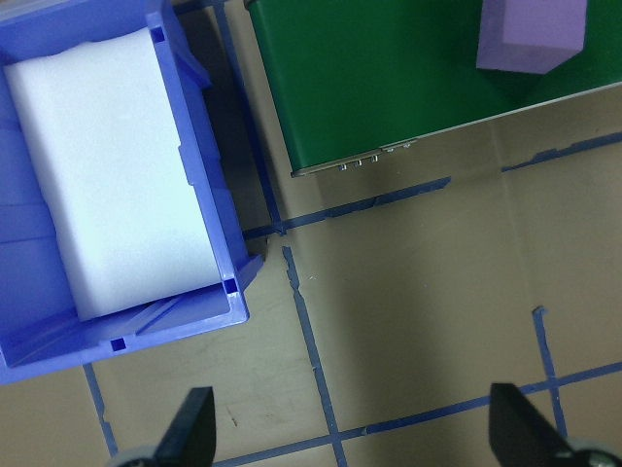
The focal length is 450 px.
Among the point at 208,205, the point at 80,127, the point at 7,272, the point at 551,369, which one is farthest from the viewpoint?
the point at 551,369

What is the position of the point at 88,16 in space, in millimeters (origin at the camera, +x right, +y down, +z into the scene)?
(-201, -194, 400)

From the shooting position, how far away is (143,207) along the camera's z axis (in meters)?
0.441

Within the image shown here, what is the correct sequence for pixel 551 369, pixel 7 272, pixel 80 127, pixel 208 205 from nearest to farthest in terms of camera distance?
pixel 208 205, pixel 7 272, pixel 80 127, pixel 551 369

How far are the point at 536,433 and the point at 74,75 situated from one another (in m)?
0.475

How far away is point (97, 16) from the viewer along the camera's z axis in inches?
15.82

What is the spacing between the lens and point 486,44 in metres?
0.363

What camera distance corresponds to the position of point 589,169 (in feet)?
1.500

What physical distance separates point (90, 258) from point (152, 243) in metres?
0.062

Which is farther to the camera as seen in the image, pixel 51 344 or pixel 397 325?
pixel 397 325

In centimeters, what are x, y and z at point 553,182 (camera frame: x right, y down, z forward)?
(24.4, -5.3, 45.9)

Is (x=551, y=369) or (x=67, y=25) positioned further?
(x=551, y=369)

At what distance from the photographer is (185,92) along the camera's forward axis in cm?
33.0

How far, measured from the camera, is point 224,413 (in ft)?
1.613

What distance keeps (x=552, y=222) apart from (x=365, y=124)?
22.9 cm

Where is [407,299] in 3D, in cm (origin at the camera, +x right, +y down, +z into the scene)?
(9.8, 6.9, 47.4)

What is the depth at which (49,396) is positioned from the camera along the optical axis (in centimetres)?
49.4

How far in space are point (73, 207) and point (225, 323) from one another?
0.220m

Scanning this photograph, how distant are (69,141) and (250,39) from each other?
204mm

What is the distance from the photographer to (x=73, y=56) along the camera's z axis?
1.407 ft

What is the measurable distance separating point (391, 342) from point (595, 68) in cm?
31.6

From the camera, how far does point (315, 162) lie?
0.394 m

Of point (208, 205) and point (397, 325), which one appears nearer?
point (208, 205)
